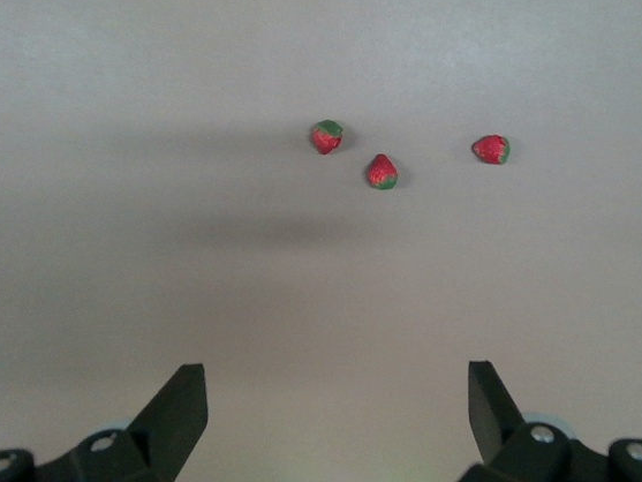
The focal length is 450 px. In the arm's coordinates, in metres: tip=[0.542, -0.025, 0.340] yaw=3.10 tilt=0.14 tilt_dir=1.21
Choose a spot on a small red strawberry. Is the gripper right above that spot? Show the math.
Small red strawberry: at (326, 133)
Going straight down, the gripper lands at: (367, 183)
Offset right in the image ≈ -0.041 m
Offset up in the image ≈ 0.058 m
Image right, in the arm's axes = (cos(yaw), sin(yaw)) = (cos(3.10), sin(3.10)) = (-0.999, 0.042)
Image up, in the arm's axes = (-sin(yaw), cos(yaw)) = (-0.042, -0.999)
Move = offset right · image right + offset up · image up = -0.041 · (-0.999, 0.042) + 0.058 · (-0.042, -0.999) = (0.039, -0.060) m
Goal = tip + move = (0.542, -0.025) + (0.039, -0.060) = (0.581, -0.085) m
Length of the move = √(0.039² + (-0.060)²) = 0.072 m
Lined up (within 0.02 m)? 0.072 ≥ 0.02, so no
